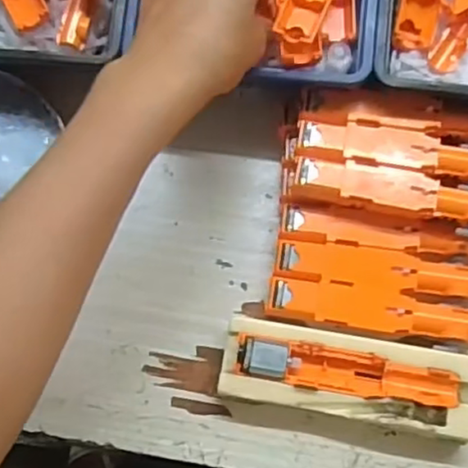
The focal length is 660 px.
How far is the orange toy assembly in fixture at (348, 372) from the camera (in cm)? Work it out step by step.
Edge pixels: (235, 353), (459, 393)
True span ≈ 12.4 cm
Span in the image = √((459 - 235)² + (393 - 353)²) = 228 px
Distance = focal length × true span / span in the image = 660 × 12.4 / 228 = 35.9 cm
